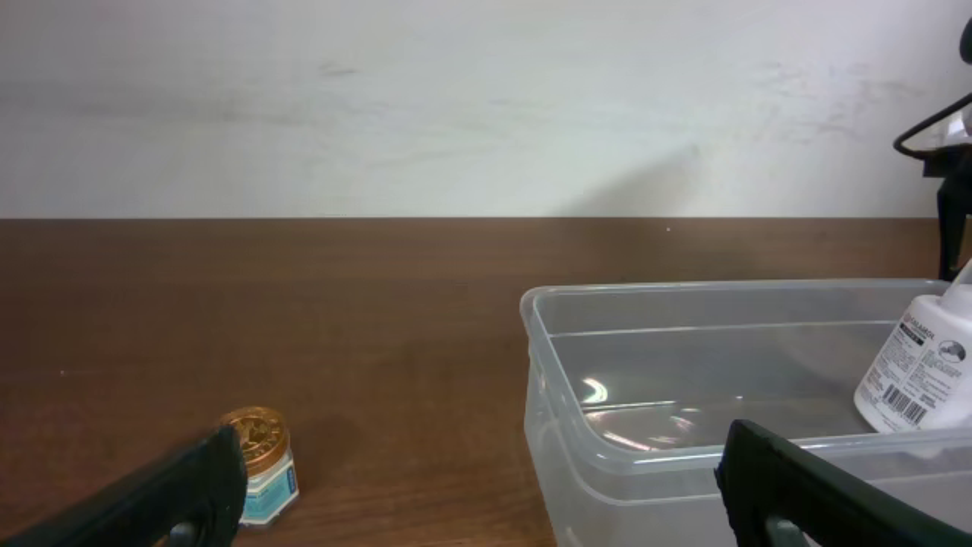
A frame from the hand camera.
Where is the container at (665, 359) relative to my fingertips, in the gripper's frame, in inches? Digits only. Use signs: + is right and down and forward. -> [4.8, 5.0, 8.0]
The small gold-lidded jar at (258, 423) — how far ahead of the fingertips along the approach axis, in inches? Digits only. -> 4.7
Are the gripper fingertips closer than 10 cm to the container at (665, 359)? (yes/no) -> No.
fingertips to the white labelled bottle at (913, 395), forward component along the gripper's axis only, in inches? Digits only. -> 7.2
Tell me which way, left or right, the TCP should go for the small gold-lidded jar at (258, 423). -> left
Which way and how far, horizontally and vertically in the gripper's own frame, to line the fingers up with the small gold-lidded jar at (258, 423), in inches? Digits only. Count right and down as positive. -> [-4.6, 4.2]
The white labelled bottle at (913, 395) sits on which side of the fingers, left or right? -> right
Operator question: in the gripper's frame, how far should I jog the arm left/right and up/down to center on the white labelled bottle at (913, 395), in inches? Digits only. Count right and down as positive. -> [11.0, 5.5]
